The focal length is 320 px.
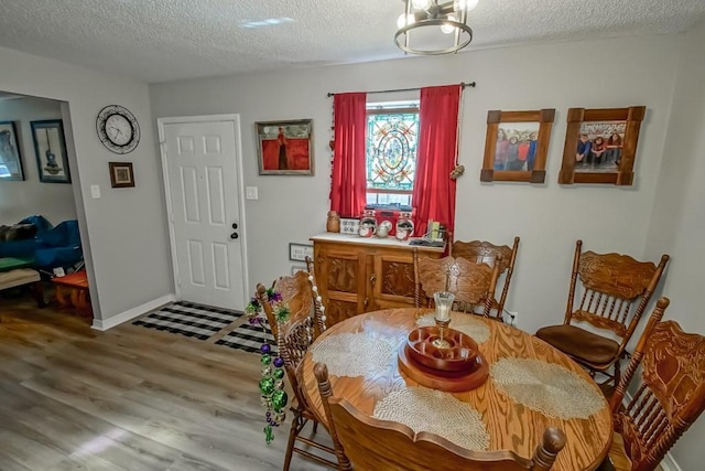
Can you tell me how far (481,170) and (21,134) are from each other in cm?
589

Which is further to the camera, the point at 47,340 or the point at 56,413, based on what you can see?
the point at 47,340

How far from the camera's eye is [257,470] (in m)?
1.72

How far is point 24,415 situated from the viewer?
2086mm

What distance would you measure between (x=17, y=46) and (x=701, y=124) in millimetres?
4604

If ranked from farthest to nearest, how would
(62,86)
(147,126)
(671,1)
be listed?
(147,126)
(62,86)
(671,1)

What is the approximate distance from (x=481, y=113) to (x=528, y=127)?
0.35 metres

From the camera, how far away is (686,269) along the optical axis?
5.96 feet

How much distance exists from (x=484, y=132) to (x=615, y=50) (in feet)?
3.05

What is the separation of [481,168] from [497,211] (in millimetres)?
365

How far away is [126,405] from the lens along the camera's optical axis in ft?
7.16

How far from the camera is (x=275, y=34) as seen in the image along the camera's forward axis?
2174mm

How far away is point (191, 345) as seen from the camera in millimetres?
2924

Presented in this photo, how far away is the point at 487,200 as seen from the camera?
2.59m

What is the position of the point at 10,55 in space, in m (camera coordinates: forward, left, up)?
(2.48, 2.64, 1.39)

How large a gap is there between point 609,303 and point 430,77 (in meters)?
2.20

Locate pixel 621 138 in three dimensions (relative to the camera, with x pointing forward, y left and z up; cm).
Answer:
(221, -185, 67)

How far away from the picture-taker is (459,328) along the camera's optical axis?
170 cm

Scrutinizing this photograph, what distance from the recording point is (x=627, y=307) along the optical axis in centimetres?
209

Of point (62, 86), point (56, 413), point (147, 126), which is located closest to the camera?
point (56, 413)

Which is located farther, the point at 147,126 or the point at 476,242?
the point at 147,126

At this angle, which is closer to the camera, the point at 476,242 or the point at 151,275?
the point at 476,242

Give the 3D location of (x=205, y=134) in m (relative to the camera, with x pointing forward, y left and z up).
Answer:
(3.37, 1.54, 1.06)
